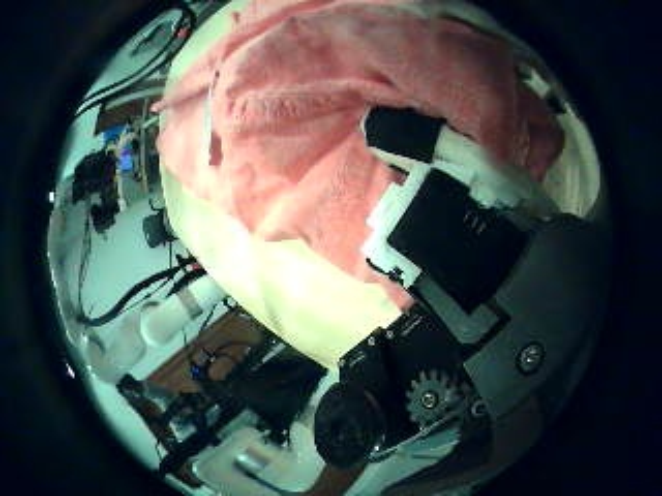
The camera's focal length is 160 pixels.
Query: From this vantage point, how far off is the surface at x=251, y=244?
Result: 18.9 cm.
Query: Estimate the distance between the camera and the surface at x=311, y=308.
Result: 18.2 cm.
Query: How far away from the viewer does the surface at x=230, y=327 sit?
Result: 134.5 cm.
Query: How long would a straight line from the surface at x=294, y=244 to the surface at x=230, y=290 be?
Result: 28.9 cm.
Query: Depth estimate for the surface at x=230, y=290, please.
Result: 32.8 cm.
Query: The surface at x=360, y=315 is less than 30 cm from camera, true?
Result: Yes.
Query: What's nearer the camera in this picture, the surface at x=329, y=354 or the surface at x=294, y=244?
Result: The surface at x=294, y=244.
